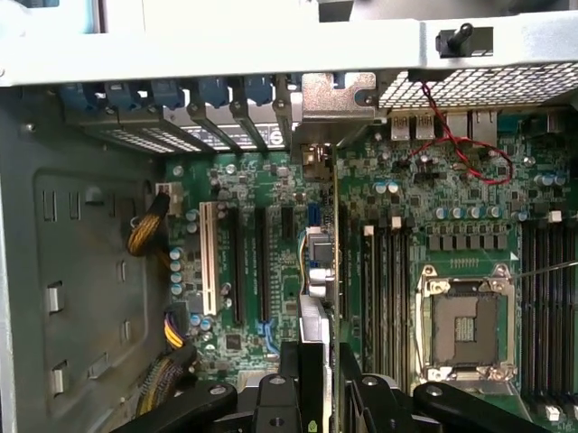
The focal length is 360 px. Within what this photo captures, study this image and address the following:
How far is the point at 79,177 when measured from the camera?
183 mm

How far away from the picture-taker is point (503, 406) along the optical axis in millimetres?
277

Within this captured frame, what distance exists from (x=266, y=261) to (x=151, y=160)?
0.384 feet

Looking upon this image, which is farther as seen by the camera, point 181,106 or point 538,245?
point 538,245

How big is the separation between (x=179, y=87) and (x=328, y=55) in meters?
0.072

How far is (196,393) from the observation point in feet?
0.302

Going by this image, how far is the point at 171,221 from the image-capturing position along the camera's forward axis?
0.280 meters

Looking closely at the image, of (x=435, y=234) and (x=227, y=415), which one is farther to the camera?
(x=435, y=234)

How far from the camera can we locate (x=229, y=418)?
0.090 metres

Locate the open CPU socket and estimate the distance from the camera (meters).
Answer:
(465, 326), 0.275 meters

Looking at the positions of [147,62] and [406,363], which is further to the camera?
[406,363]

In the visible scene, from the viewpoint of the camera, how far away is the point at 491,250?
27.3cm

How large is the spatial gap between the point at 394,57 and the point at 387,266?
18.1 centimetres

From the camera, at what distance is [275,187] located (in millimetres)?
277

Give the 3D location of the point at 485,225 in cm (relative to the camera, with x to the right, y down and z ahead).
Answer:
(15.1, 0.3, 27.1)

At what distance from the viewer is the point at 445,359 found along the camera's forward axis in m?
0.275

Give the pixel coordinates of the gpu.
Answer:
(318,299)

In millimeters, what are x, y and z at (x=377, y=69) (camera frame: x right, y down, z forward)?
(31, -53, 124)

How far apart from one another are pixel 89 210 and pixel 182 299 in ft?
0.378
